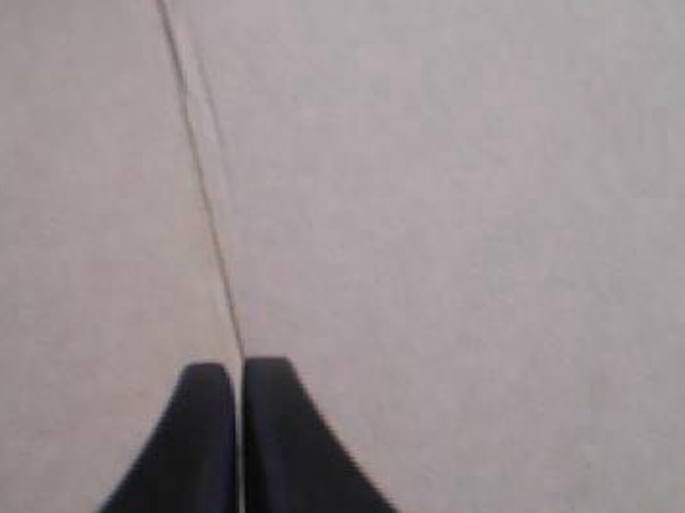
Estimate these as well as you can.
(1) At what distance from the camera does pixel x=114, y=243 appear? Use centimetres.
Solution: 27.3
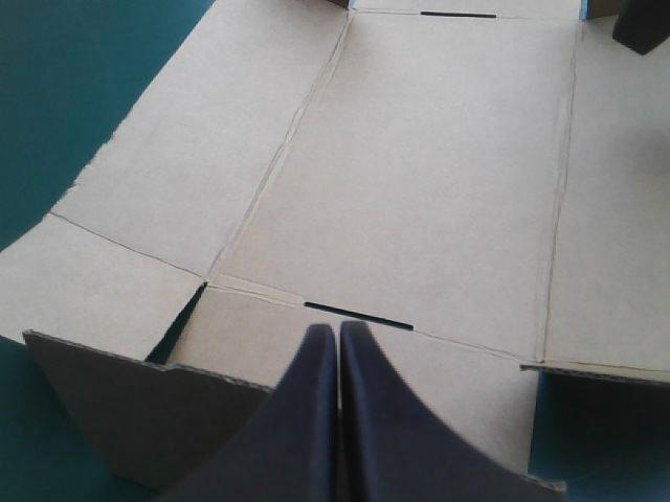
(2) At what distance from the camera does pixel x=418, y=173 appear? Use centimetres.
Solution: 32.0
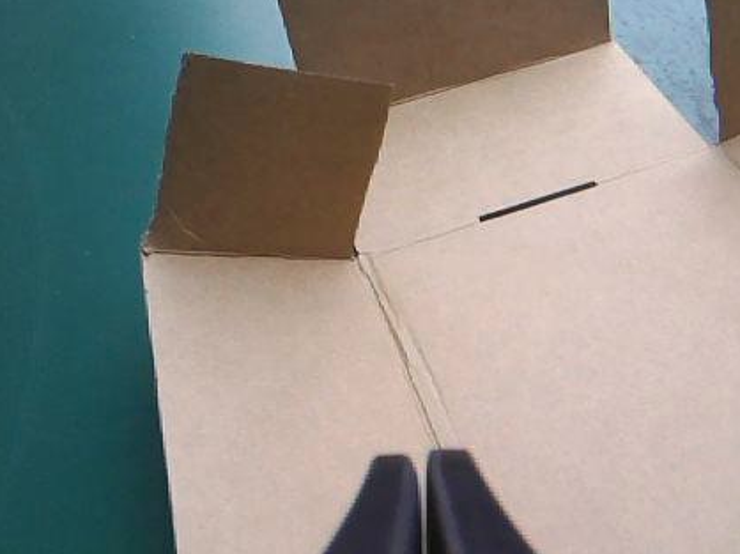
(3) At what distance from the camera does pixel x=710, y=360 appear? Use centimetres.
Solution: 32.9
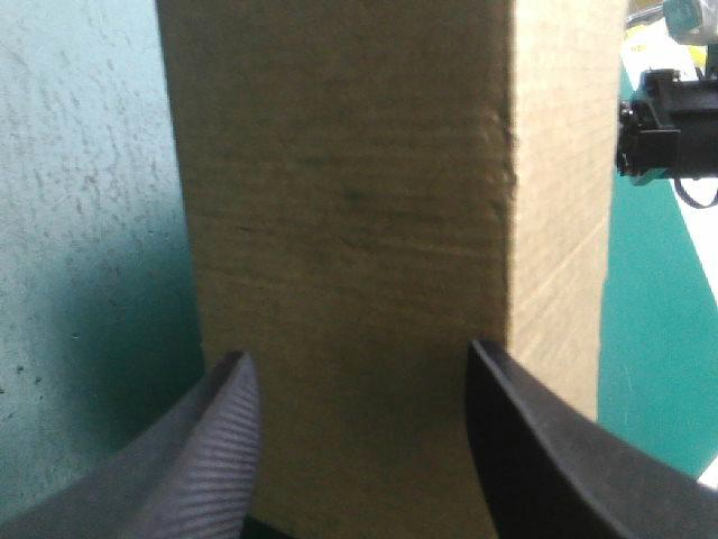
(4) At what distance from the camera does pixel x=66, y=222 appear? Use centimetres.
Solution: 32.1
